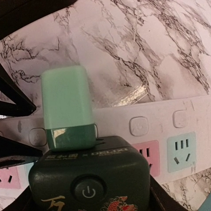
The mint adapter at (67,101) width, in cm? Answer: roughly 2.6 cm
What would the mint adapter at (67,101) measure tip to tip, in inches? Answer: roughly 1.7 in
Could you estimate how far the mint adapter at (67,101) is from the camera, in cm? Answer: roughly 7.6 cm
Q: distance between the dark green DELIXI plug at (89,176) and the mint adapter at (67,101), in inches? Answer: roughly 1.5 in
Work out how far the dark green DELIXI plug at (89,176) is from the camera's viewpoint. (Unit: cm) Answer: roughly 5.8 cm
